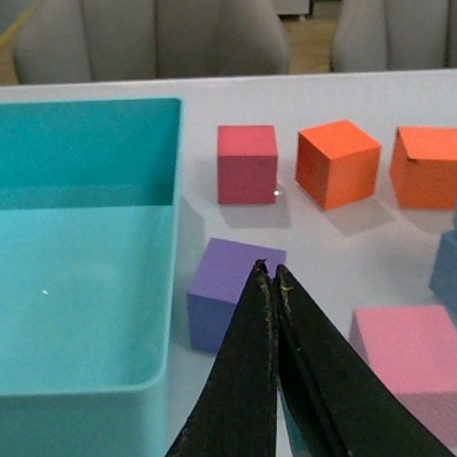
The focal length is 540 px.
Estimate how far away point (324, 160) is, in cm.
50.5
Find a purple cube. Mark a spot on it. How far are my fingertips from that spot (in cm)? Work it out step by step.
Where the fingertips would meet: pixel (253, 263), depth ≈ 10.2 cm
Purple cube: pixel (229, 291), depth ≈ 36.1 cm
Forward = object depth - fingertip depth = 36.1 - 10.2 = 25.9 cm
Right of the fingertips ≈ 0.6 cm
Down from the fingertips ≈ 7.3 cm
Total distance = √(forward² + right² + down²) = √(25.9² + 0.6² + 7.3²) = 26.9 cm
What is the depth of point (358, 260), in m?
0.475
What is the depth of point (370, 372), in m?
0.071
